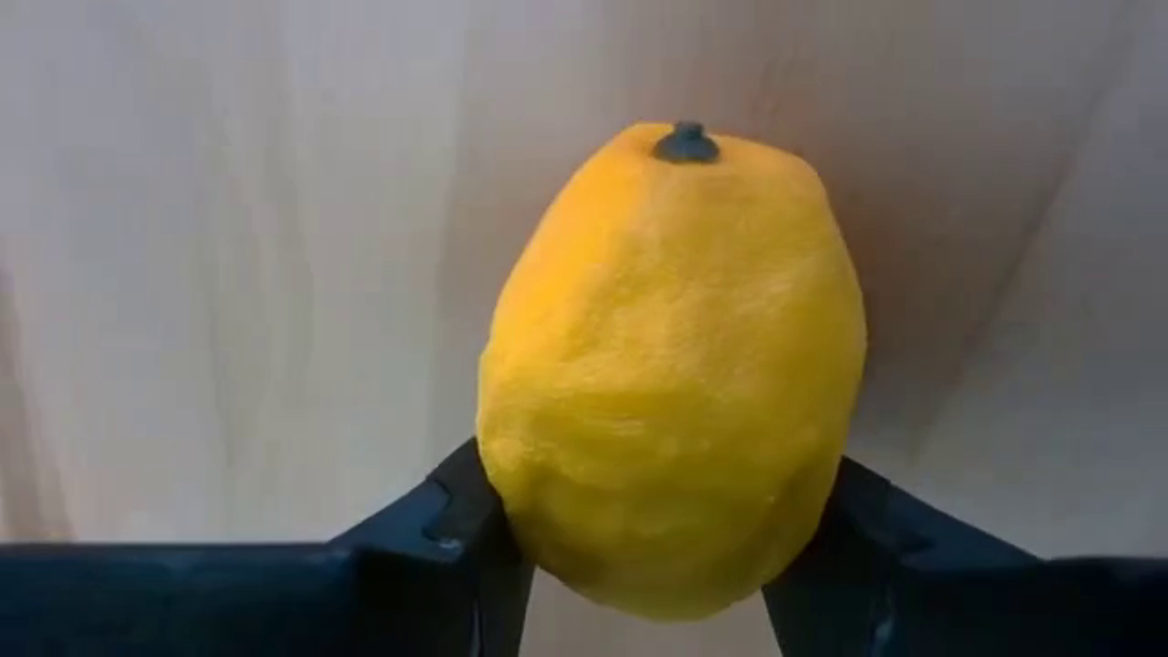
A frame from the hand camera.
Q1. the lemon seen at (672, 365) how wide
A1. Around 4.6 centimetres

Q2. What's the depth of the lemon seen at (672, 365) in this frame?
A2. Around 6.5 centimetres

